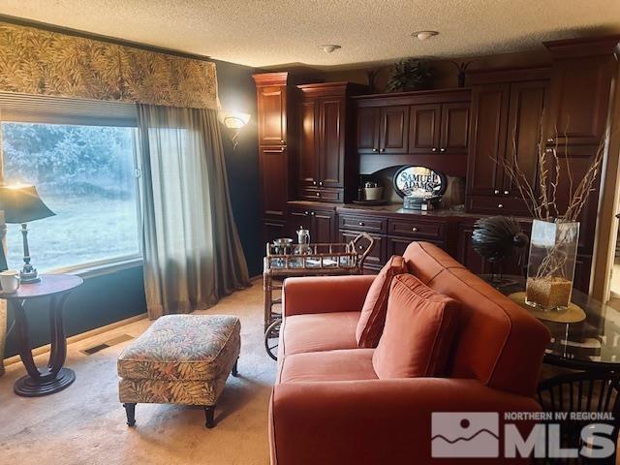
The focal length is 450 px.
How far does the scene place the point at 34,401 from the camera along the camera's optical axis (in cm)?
277

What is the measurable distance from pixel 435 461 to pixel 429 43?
3.25m

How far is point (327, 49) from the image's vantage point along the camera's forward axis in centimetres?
394

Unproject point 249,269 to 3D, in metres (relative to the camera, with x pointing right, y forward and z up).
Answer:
(-0.70, 5.22, -0.43)

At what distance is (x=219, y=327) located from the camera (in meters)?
2.74

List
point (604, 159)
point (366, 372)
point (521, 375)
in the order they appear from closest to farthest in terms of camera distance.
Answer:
point (521, 375) → point (366, 372) → point (604, 159)

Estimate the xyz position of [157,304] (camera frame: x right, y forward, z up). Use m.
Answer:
(-1.38, 4.12, -0.65)

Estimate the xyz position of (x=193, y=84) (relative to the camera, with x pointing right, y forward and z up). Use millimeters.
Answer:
(-1071, 4172, 1355)

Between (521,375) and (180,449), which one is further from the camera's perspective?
(180,449)

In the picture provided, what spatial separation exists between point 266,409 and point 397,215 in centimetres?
238

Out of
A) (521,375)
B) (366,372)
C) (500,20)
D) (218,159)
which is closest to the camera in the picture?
(521,375)

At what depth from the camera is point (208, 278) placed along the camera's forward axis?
4500 mm

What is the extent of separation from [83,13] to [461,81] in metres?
3.27

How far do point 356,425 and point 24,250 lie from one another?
2.54m

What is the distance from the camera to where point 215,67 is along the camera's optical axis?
175 inches

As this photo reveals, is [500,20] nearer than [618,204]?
Yes

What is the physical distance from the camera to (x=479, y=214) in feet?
13.6

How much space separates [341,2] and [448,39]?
1.32 meters

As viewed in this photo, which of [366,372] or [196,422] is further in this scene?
[196,422]

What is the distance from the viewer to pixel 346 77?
16.7 feet

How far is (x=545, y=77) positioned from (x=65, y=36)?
3.69m

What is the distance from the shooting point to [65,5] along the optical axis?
2.73 m

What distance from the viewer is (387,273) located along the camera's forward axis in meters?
2.37
